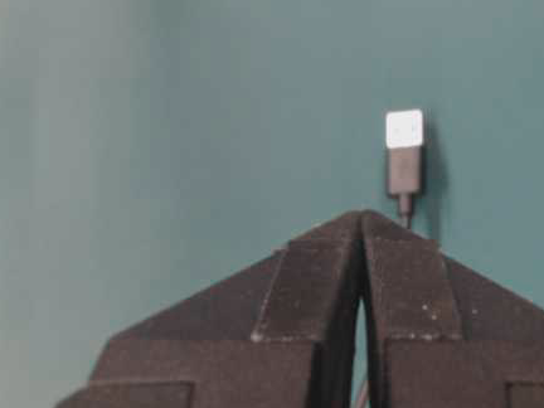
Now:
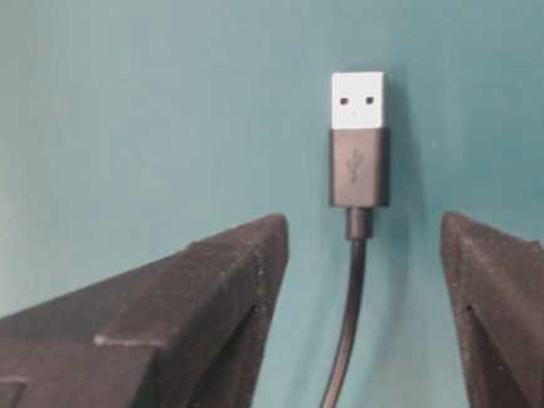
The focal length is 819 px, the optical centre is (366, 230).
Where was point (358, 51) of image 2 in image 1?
[404, 101]
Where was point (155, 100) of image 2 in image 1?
[272, 134]
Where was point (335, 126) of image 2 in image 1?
[389, 146]
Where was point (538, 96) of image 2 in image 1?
[523, 127]
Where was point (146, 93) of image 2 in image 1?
[266, 130]
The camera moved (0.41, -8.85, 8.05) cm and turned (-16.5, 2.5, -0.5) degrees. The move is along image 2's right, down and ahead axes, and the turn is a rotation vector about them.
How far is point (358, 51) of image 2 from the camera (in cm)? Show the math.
Match in image 1: (404, 101)
Lens distortion: small
Corrected for the turn = (404, 101) rotated by (16.5, -2.5, 0.5) degrees = (372, -159)
Disparity in y = -159 − 51 = -210 px
Pixels from centre = -159 − 230 = -389 px
Depth = (focal length × move down − pixels from centre × move ahead) / disparity = (819 × (-8.85) − (-389) × 8.05) / (-210) = (-7248.15 − (-3131.45)) / (-210) = -4116.7 / (-210) = 19.6 cm
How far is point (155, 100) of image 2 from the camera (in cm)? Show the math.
Match in image 1: (272, 134)
Lens distortion: small
Corrected for the turn = (272, 134) rotated by (16.5, -2.5, 0.5) degrees = (228, -123)
Disparity in y = -123 − 100 = -223 px
Pixels from centre = -123 − 230 = -353 px
Depth = (focal length × move down − pixels from centre × move ahead) / disparity = (819 × (-8.85) − (-353) × 8.05) / (-223) = (-7248.15 − (-2841.65)) / (-223) = -4406.5 / (-223) = 19.8 cm
